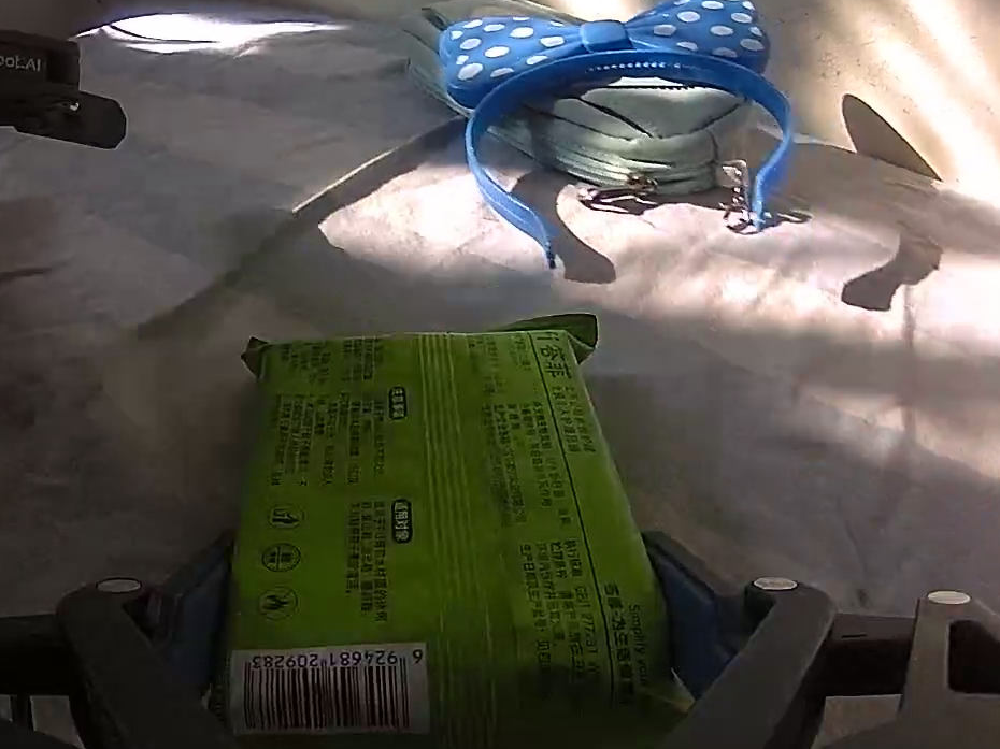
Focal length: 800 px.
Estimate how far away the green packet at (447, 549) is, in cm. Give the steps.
Real size ≈ 6.5 cm
Edge pixels: (230, 567), (640, 534)
Size in the image = sqrt((640 - 230)^2 + (567 - 534)^2) = 411 px
Depth = focal length * real size / size in the image = 800 * 6.5 / 411 = 12.7 cm
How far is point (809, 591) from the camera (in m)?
0.091
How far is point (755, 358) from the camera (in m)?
0.225
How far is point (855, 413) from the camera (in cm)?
20.5
